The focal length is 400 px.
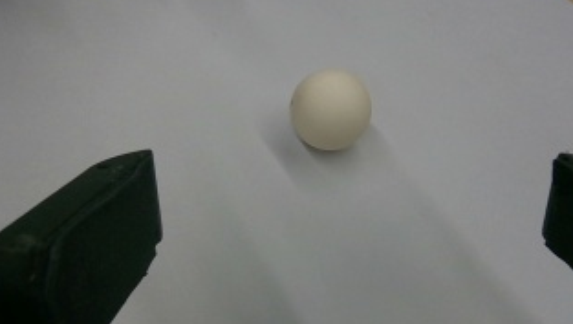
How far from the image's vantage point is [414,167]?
0.203 metres

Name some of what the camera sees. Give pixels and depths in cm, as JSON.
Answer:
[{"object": "ball", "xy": [330, 110], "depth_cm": 17.6}]

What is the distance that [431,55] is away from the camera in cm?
25.5

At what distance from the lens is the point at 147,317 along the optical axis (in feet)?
0.505

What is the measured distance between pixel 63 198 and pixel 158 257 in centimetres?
10.3

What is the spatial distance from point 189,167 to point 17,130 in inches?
3.17

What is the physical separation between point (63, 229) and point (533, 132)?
246 mm

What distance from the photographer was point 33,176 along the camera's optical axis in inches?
7.12

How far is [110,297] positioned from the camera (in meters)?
0.071

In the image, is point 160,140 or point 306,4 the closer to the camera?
point 160,140

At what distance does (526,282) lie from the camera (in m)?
0.174

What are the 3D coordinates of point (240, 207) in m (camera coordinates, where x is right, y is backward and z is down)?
(-0.020, -0.182, 0.020)

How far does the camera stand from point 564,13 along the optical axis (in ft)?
0.996

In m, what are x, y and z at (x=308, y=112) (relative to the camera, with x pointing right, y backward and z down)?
(0.010, -0.181, -0.023)

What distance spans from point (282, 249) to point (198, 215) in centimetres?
4.0

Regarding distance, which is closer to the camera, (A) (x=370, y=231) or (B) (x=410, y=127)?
(A) (x=370, y=231)

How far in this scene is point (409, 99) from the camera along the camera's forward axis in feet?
0.756

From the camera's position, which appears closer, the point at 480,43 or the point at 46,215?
the point at 46,215
